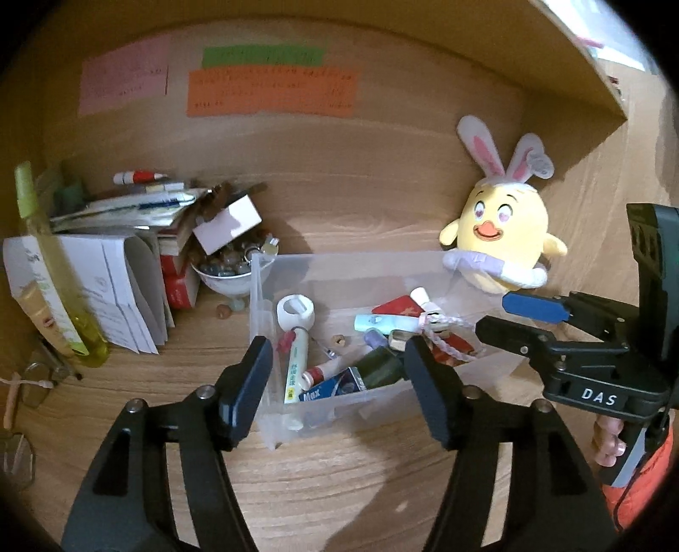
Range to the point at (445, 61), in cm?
25.7 cm.
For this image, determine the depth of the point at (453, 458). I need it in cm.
16.4 cm.
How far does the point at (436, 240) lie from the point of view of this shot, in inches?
17.3 in.
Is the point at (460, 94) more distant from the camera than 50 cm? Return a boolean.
False
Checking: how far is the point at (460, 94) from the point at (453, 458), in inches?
17.9 in.
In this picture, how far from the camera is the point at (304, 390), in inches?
7.2 in.
